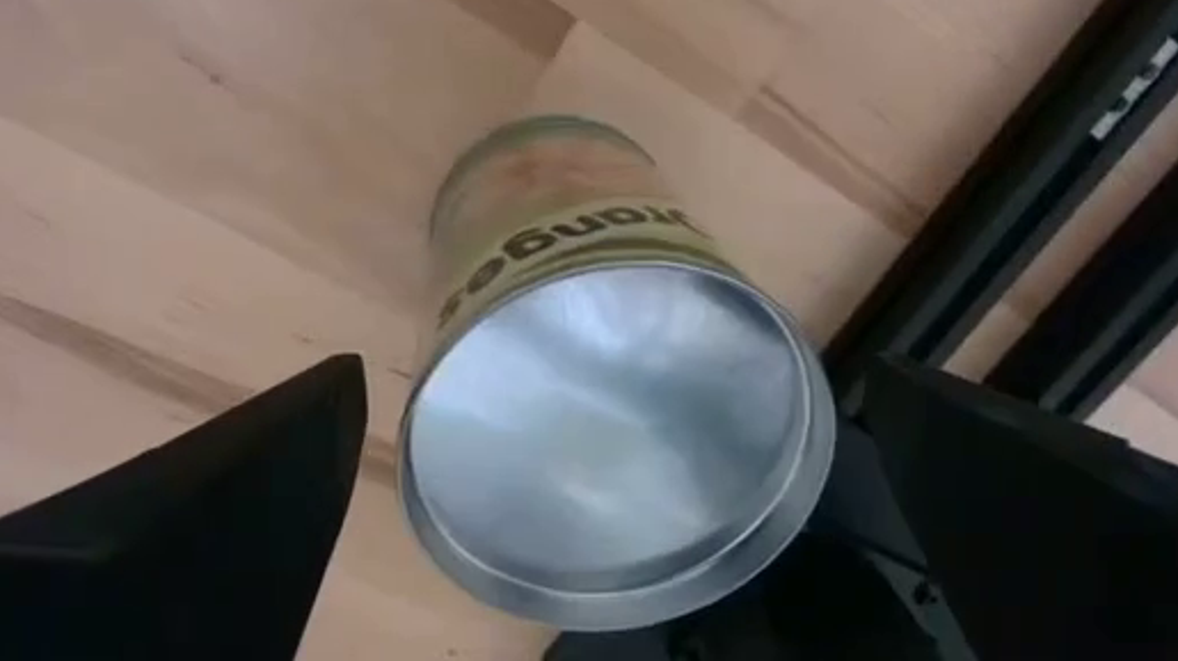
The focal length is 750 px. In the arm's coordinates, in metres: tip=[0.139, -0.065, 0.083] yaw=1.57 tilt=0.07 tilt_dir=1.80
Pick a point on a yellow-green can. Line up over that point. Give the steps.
Yellow-green can: pixel (609, 412)
Going straight down, the gripper lands at: (620, 349)
Error right in the image ≈ -0.001 m
Error up in the image ≈ -0.011 m
Image right, in the arm's axes = (cos(yaw), sin(yaw)) = (cos(1.57), sin(1.57)) = (0.001, 1.000)
Image up, in the arm's axes = (-sin(yaw), cos(yaw)) = (-1.000, 0.001)
Move = error right * image right + error up * image up = -0.001 * (0.001, 1.000) + (-0.011) * (-1.000, 0.001) = (0.011, -0.001) m
Goal = tip + move = (0.139, -0.065) + (0.011, -0.001) = (0.150, -0.066) m
Distance to move = sqrt(0.011^2 + (-0.001)^2) = 0.011 m
Already lined up (within 0.02 m)? 0.011 < 0.02, so yes
